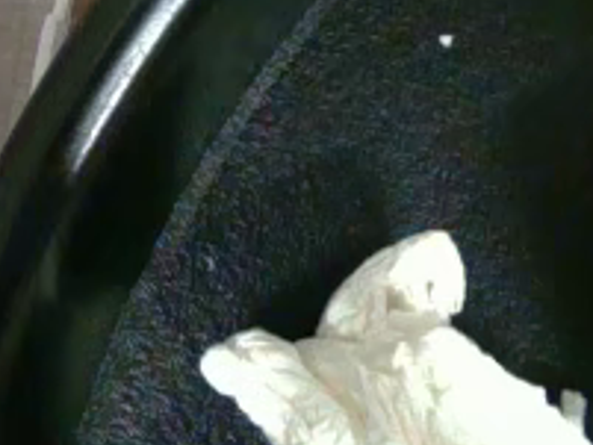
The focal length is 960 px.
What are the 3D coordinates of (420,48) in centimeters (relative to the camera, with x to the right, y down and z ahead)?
(1.6, -2.2, 12.3)

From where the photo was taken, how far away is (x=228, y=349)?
120mm

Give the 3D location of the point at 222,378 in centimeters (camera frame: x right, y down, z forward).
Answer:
(-0.9, 2.0, 12.0)

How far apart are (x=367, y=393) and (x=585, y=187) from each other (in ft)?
0.131

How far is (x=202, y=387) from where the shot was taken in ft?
0.403

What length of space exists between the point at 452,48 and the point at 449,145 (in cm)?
1.2

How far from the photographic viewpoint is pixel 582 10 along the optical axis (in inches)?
4.83

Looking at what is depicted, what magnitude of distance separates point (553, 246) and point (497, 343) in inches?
0.58

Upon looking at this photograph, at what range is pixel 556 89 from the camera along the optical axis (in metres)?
0.123

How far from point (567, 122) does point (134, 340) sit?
62 mm

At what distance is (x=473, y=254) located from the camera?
123mm

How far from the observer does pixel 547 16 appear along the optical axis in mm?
123

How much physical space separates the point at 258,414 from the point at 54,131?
0.134ft

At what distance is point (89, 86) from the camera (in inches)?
4.22

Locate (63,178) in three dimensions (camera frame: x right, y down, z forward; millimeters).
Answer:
(-25, -5, 108)

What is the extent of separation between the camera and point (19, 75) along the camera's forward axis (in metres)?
0.122

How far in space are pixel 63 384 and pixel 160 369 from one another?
12 millimetres

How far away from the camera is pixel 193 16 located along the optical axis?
0.364ft
